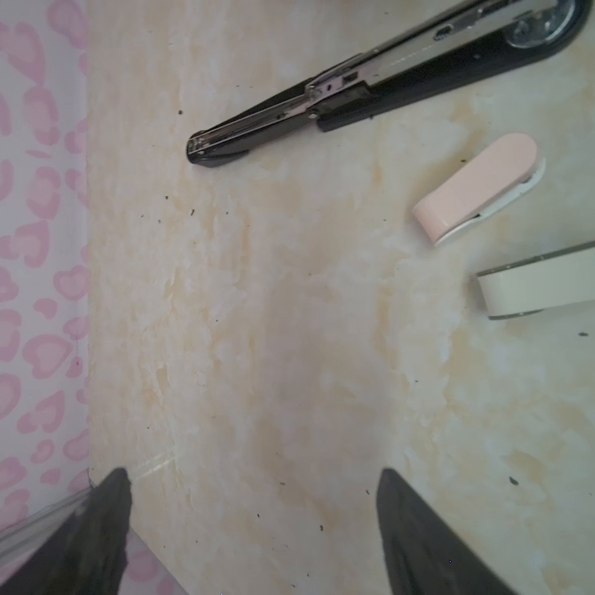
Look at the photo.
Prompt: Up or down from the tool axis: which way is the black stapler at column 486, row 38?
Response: up

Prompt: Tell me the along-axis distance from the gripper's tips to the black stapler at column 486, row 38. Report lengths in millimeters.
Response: 166

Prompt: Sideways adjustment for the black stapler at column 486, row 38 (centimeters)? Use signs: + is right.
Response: 13.6

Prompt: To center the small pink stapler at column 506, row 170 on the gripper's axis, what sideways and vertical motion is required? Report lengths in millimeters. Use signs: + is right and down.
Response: (129, -66)

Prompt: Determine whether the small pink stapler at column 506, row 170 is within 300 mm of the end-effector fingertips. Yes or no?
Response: yes

